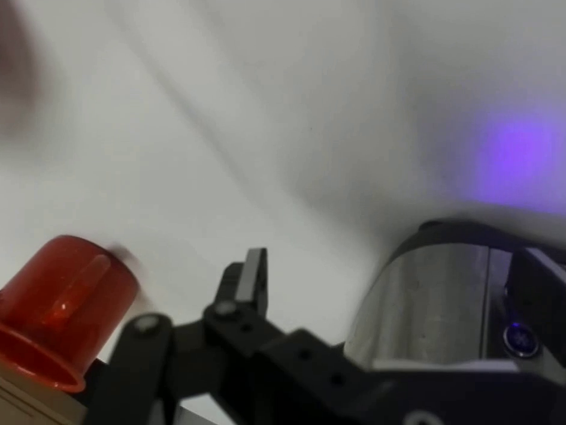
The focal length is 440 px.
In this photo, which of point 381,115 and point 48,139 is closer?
point 381,115

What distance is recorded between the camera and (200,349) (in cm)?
11.2

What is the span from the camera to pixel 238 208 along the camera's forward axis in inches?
9.67

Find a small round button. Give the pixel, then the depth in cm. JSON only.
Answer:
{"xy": [521, 339], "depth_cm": 14.8}

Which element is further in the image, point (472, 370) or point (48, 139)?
point (48, 139)

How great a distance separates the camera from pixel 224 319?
113mm

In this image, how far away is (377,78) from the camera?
0.164 metres

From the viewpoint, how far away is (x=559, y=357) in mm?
128

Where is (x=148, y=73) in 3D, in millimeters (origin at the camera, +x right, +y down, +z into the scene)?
(-61, -63, 203)

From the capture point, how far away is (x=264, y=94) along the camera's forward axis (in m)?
0.188

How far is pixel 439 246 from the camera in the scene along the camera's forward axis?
0.601 ft

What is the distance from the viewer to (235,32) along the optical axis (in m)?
0.173

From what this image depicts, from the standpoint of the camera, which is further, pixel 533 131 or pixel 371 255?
pixel 371 255

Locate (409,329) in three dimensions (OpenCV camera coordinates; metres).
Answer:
(0.048, 0.044, 0.162)

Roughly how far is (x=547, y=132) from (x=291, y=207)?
12.0cm

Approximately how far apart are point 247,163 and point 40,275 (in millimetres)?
199

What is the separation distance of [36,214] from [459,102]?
1.022 feet

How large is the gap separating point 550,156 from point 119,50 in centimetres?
18.4
